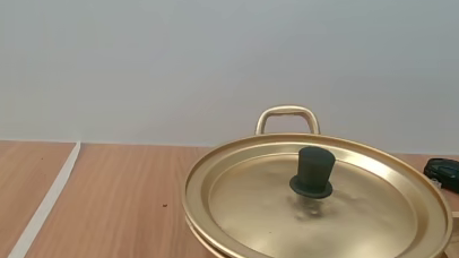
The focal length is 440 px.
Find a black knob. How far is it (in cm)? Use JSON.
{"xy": [315, 163], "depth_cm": 27.2}
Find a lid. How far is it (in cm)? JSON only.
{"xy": [297, 206], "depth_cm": 27.2}
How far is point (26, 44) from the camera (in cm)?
44.5
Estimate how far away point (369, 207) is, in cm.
27.8
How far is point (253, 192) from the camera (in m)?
0.289
